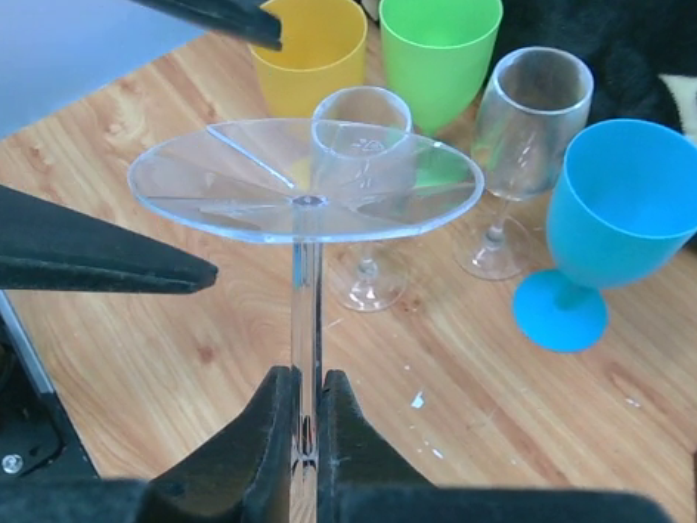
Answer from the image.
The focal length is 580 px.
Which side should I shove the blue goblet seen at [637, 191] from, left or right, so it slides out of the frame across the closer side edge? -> Left.
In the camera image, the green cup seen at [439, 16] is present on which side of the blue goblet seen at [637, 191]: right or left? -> Left.
